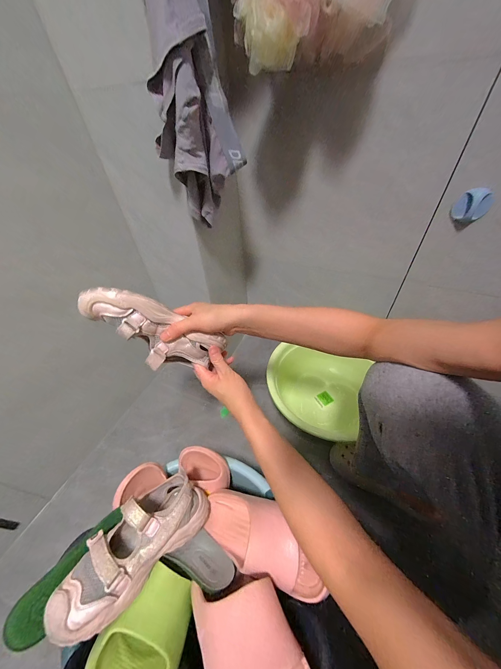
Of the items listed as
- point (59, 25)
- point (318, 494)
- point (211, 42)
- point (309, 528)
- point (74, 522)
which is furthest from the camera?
point (74, 522)

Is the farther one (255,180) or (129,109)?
(255,180)

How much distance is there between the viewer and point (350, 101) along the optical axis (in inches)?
16.97

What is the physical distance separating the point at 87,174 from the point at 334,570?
0.794 metres

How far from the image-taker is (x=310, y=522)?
0.932 ft

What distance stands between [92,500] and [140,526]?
1.270 feet

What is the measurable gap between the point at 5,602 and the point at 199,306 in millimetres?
741

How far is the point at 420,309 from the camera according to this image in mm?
661

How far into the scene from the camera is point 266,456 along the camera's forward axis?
0.340 metres

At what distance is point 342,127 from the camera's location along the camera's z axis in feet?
1.637

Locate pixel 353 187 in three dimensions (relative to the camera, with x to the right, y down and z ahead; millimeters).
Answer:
(235, -336, 553)

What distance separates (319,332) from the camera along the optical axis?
39.2 cm

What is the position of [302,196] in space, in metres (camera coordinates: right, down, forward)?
(0.135, -0.354, 0.621)

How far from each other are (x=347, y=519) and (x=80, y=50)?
2.669 ft

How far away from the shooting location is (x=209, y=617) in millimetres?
296

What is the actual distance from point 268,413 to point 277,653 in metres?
0.497

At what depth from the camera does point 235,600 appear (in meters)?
0.293

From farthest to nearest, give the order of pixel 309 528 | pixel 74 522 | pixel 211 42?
pixel 74 522 → pixel 211 42 → pixel 309 528

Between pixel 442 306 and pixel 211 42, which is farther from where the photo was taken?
pixel 442 306

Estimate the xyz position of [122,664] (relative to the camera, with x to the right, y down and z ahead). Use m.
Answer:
(-0.162, 0.418, 0.306)

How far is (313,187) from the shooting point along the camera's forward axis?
593mm

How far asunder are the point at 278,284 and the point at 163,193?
1.413ft
